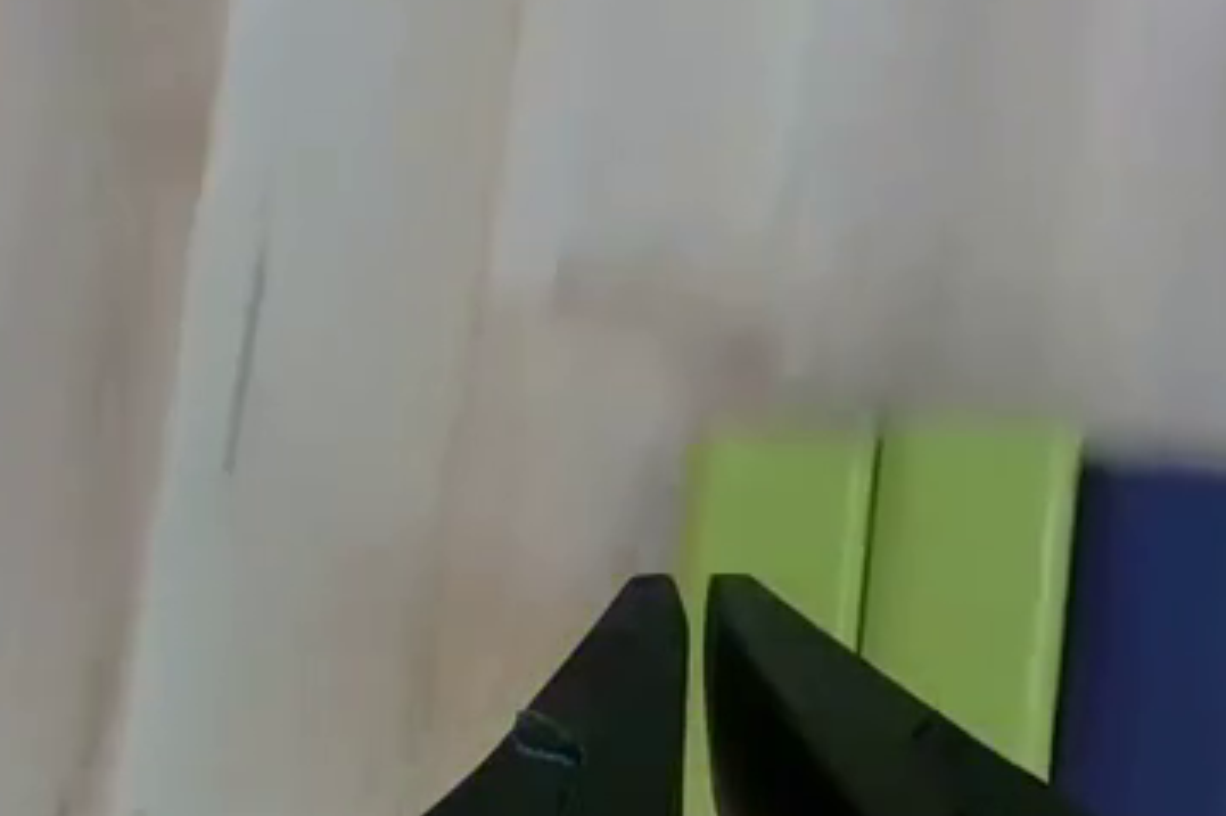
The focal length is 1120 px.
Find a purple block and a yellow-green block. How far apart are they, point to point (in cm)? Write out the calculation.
Purple block: pixel (1173, 640), depth ≈ 13.8 cm
Yellow-green block: pixel (889, 575), depth ≈ 14.3 cm
Difference in the image plane ≈ 3.5 cm
Depth difference = 14.3 - 13.8 = 0.5 cm
Total distance = sqrt(difference in the image plane^2 + depth difference^2) = sqrt(3.5^2 + 0.5^2) = 3.5 cm
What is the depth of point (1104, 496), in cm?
14.0
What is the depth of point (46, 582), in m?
0.17
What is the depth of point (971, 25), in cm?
15.8
